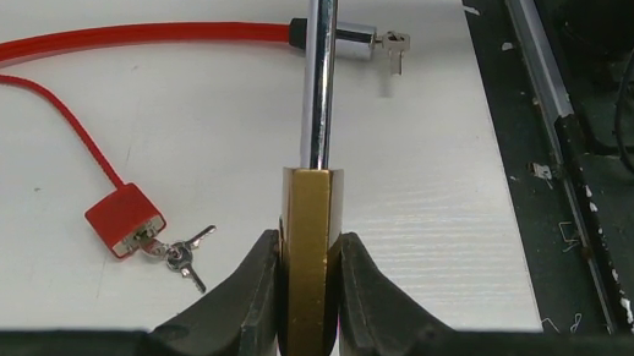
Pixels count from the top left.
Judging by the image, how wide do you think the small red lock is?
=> ~0.033 m.
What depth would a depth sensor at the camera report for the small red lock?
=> ~0.265 m.
